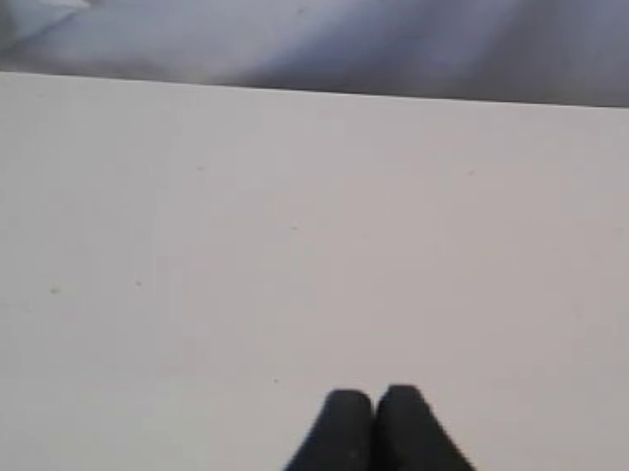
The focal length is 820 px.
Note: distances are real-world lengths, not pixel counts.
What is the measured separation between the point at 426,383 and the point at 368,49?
1.648 ft

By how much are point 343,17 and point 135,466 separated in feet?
1.84

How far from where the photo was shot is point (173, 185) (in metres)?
0.55

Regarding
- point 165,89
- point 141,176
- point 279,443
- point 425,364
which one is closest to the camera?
point 279,443

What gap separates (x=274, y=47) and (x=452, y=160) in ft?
0.99

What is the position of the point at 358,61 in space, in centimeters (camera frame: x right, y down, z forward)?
(4.4, -17.4, 82.8)

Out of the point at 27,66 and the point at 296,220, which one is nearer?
the point at 296,220

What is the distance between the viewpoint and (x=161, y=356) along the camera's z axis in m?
0.41

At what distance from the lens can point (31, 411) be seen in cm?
37.3

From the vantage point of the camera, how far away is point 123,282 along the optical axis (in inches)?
17.94

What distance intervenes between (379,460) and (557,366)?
1.069ft

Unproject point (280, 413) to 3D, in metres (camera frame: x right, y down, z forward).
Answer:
(-0.015, 0.080, 0.372)

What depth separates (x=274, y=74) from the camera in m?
0.84

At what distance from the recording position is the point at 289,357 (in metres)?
0.40

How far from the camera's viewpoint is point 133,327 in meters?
0.42

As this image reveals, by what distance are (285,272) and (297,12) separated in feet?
1.35

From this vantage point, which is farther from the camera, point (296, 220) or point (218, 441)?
point (296, 220)

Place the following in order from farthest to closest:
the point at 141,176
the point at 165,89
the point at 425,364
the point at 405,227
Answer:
the point at 165,89 > the point at 141,176 > the point at 405,227 > the point at 425,364

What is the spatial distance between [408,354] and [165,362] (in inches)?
4.65

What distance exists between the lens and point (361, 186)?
1.814 feet

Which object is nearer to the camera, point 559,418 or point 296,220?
point 559,418

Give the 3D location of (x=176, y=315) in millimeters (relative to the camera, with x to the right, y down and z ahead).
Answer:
(-71, 42, 432)

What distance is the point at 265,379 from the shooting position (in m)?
0.39
